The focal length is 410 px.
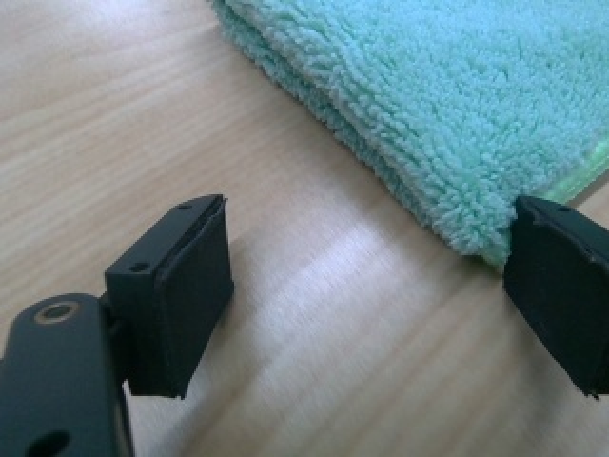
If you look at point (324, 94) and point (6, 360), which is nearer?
point (6, 360)

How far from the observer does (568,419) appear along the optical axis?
0.285 ft

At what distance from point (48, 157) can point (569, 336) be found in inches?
5.52

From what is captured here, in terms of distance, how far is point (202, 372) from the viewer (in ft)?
0.32

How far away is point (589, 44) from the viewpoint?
0.10 meters

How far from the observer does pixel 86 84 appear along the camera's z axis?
13.8 cm

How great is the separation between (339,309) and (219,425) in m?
0.04

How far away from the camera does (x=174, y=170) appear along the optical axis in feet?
0.40

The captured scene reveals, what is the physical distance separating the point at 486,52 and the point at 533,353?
7.5 cm

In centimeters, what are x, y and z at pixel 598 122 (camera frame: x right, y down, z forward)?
(7.2, -2.6, 9.4)

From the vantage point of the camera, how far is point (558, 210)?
0.254 feet

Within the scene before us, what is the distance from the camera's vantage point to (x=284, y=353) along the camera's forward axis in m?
0.10

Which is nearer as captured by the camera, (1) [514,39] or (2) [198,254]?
(2) [198,254]

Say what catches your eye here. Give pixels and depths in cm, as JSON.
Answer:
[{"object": "cloth", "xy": [472, 86], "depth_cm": 9.6}]

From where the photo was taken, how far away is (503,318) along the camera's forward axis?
97 millimetres

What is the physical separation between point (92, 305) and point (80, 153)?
74 millimetres

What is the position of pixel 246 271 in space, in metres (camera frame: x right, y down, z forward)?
(-0.015, 0.011, 0.107)

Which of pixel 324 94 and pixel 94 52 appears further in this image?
pixel 94 52
